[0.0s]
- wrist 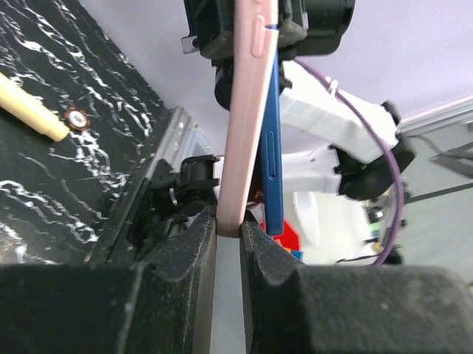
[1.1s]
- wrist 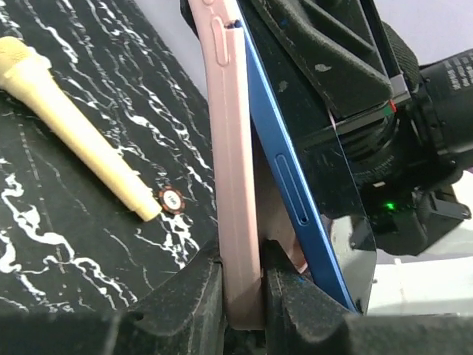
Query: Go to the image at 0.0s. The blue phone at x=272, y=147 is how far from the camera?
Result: I'd estimate 129 mm.
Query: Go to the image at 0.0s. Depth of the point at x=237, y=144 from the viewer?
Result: Somewhere near 114 mm.
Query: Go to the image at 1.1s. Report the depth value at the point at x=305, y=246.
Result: I'd estimate 114 mm.
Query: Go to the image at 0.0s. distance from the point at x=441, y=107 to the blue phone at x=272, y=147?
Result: The distance is about 700 mm.
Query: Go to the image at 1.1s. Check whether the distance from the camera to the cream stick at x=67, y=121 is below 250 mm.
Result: no
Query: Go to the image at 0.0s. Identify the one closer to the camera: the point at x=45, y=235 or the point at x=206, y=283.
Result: The point at x=206, y=283 is in front.
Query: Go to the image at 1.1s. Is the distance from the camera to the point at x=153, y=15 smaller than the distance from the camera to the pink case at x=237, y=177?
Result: no
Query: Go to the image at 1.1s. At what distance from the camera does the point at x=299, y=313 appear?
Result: Depth: 77 mm.
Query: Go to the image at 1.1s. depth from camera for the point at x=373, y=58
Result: 155 mm or so.
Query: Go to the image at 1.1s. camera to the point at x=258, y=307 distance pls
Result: The camera is 111 mm from the point at x=258, y=307.
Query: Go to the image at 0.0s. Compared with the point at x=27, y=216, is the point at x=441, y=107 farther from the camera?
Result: yes
